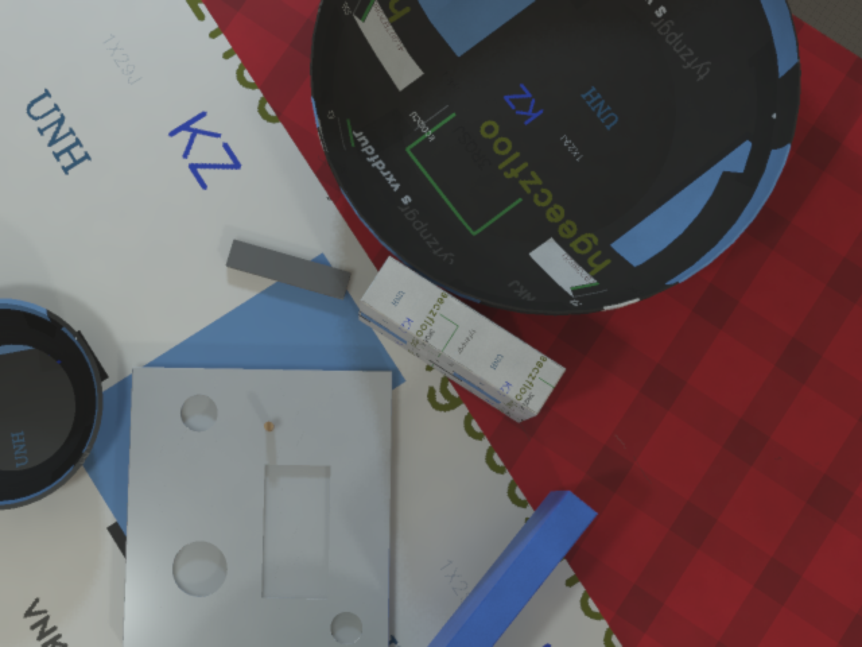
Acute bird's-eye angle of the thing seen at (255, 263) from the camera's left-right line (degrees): 16 deg
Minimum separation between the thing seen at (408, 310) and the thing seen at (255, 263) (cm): 1.3 centimetres
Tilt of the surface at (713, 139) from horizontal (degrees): 39 deg
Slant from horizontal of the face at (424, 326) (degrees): 0 deg
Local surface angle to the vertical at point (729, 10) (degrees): 40 deg
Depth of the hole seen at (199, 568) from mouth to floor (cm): 0.5 centimetres
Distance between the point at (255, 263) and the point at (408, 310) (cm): 11.2 centimetres
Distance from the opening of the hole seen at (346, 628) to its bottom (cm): 0.4 centimetres
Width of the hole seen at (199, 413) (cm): 2.0 centimetres
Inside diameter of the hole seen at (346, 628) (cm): 1.7 centimetres
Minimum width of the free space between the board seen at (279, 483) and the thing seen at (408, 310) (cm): 1.5 centimetres
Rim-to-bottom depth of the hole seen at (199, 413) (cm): 0.6 centimetres
